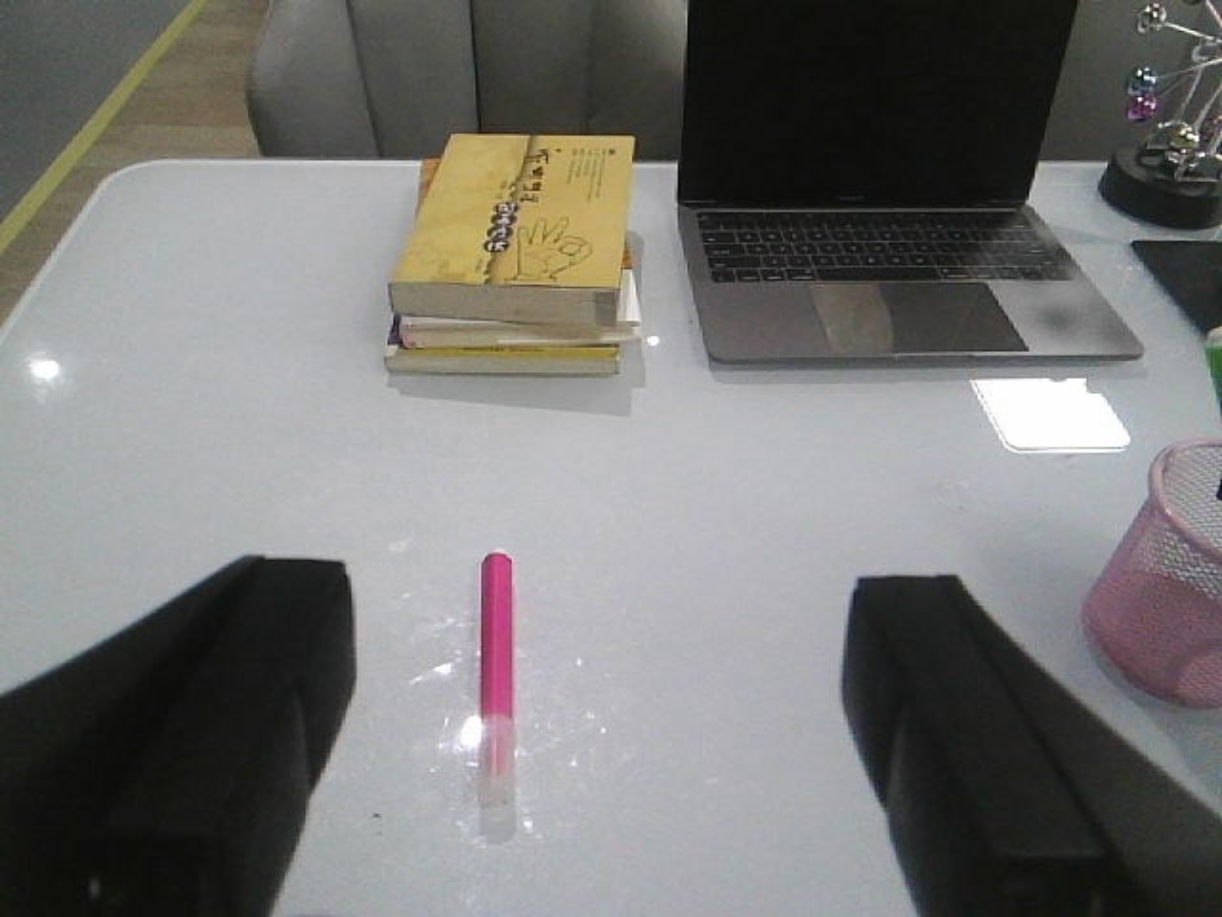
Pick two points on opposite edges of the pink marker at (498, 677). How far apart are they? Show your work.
Actual span ≈ 12.4 cm
Opposite edges: (497, 805), (499, 553)
Span in pixels = √((499 − 497)² + (805 − 553)²) = 252 px
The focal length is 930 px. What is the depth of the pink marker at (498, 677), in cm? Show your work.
Distance from the camera = focal length × actual span ÷ span in pixels = 930 × 12.4 ÷ 252 = 45.8 cm
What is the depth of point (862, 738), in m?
0.100
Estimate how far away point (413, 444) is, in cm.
56.6
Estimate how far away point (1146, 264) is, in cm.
75.2
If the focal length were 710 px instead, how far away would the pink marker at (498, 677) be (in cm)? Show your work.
Distance from the camera = focal length × actual span ÷ span in pixels = 710 × 12.4 ÷ 252 = 34.9 cm
